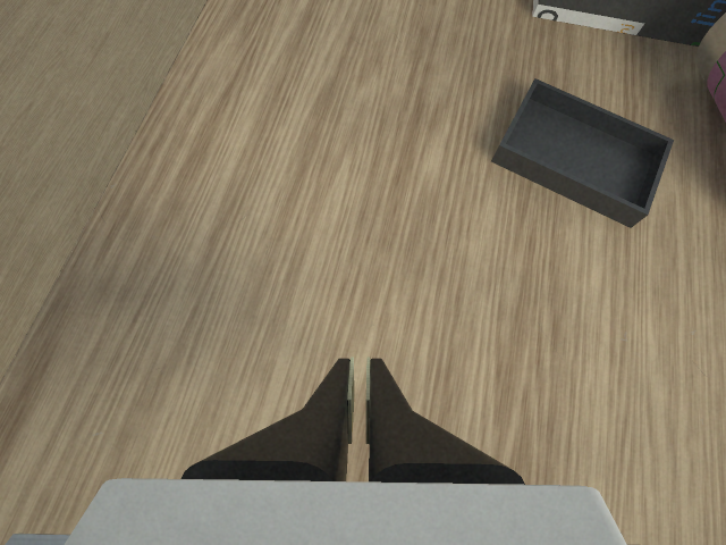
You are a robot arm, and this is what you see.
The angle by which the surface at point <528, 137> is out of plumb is 90°.
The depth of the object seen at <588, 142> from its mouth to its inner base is 0.010 meters.
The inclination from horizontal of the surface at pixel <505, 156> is 89°.
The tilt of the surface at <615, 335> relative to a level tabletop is 0°.
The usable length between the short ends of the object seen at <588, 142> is 0.065 meters.
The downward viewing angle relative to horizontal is 68°.
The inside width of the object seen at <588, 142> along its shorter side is 0.041 meters.
